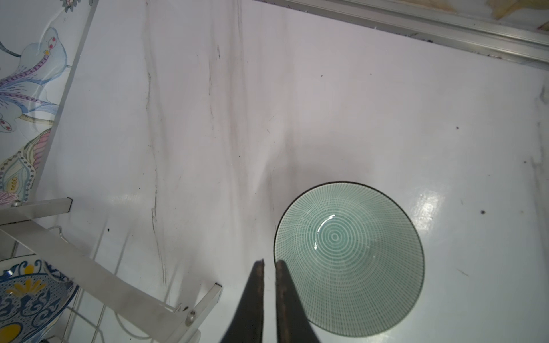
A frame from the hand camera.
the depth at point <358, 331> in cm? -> about 15 centimeters
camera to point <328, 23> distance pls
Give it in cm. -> about 22 centimeters
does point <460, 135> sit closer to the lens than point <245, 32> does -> yep
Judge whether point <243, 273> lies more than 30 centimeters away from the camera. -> nope
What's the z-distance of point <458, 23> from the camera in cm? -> about 20 centimeters
